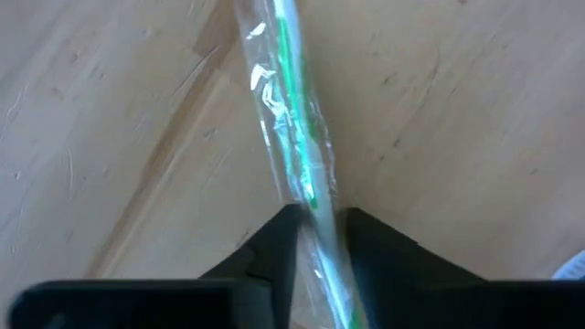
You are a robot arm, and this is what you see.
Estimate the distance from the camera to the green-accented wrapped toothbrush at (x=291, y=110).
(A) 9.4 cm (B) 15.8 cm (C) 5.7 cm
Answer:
(A) 9.4 cm
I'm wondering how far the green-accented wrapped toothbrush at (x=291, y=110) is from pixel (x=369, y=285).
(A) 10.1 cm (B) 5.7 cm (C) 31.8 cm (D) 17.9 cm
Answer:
(B) 5.7 cm
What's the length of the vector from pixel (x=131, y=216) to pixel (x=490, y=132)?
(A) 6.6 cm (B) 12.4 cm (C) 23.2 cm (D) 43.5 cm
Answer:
(B) 12.4 cm
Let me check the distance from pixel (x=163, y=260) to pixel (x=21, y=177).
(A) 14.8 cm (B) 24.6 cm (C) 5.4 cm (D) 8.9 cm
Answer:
(C) 5.4 cm
